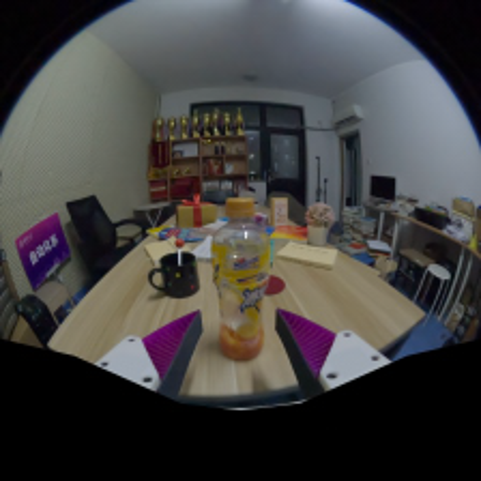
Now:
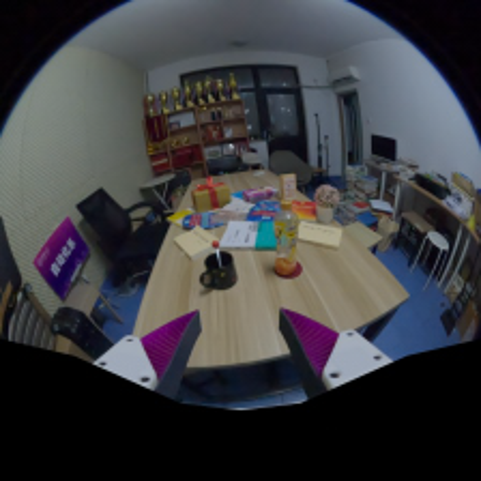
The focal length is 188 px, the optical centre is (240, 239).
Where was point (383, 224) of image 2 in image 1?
[380, 264]
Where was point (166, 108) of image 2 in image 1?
[172, 135]
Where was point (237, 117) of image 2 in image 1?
[239, 153]
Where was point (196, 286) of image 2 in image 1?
[148, 290]
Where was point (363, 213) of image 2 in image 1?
[360, 254]
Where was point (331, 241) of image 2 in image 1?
[324, 260]
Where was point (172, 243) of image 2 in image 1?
[142, 250]
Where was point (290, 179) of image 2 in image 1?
[282, 202]
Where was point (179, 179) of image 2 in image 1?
[173, 207]
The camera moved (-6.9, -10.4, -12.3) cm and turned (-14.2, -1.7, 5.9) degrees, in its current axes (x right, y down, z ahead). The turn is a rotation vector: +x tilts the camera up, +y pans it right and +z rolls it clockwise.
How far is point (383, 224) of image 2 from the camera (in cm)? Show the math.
In image 1: (380, 264)
Lens distortion: too large to triangulate
Estimated depth ≈ 155.0 cm
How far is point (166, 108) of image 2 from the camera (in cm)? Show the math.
In image 1: (172, 135)
Lens distortion: too large to triangulate
Estimated depth ≈ 256.5 cm
